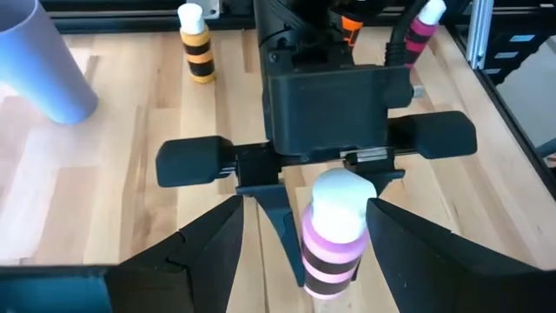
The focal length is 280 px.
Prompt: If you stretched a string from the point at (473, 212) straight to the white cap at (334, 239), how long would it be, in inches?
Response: 11.4 in.

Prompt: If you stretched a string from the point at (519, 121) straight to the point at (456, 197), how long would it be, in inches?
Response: 7.0 in.

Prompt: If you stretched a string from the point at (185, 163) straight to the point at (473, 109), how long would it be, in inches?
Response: 16.5 in.

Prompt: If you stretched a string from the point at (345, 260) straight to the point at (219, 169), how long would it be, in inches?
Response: 3.3 in.

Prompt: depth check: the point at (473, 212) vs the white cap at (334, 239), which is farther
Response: The point at (473, 212).

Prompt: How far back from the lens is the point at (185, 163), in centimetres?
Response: 16.0 cm.

